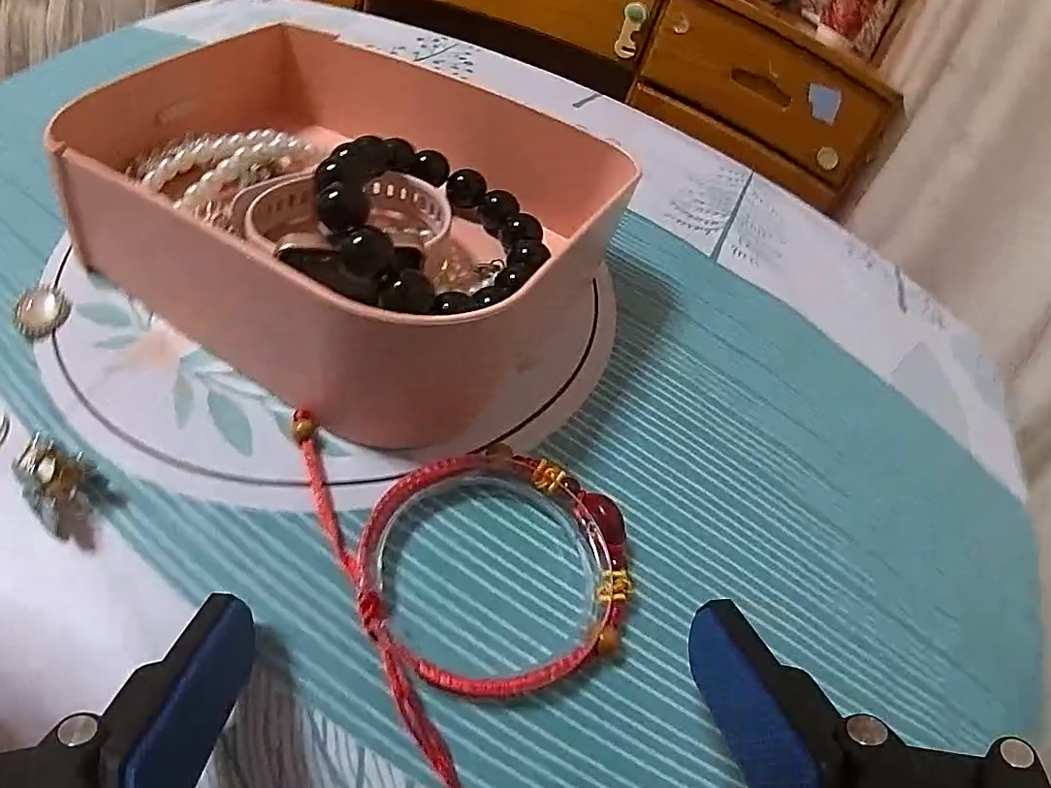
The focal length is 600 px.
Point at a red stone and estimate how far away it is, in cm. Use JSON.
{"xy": [601, 509], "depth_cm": 16.4}
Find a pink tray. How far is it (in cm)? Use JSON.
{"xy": [391, 382], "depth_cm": 14.1}
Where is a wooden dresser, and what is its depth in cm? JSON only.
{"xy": [715, 62], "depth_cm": 67.4}
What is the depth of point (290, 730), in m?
0.120
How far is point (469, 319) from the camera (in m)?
0.127
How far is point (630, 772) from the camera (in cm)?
12.9
